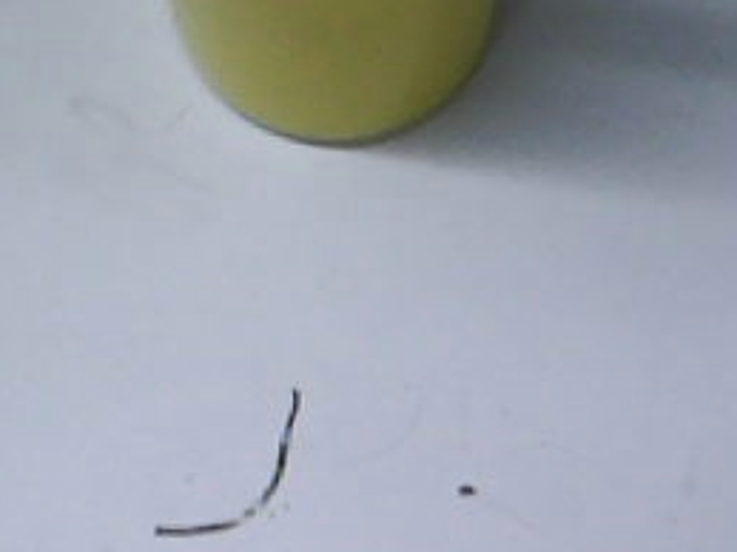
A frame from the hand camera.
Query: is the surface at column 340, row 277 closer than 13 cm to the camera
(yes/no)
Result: no
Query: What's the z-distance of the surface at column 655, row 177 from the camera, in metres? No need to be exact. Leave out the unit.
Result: 0.28
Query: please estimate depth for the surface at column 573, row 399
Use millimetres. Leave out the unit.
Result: 263
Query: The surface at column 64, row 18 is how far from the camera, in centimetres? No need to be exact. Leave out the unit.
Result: 29
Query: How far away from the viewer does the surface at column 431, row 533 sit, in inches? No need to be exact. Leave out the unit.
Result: 10
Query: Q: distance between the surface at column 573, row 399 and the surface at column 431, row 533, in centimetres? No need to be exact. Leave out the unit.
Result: 4
